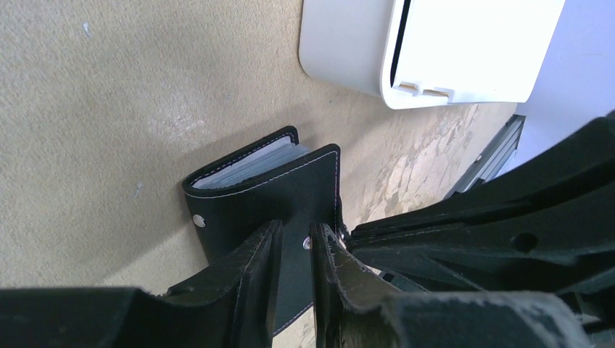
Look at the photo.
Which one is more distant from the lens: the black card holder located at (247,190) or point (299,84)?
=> Point (299,84) is more distant.
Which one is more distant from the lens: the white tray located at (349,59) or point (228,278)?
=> The white tray located at (349,59) is more distant.
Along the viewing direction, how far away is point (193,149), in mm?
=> The depth is 137 mm.
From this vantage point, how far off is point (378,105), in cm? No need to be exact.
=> Estimated at 23 cm.
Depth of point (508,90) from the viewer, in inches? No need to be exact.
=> Depth: 10 in.
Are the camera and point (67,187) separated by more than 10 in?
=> no
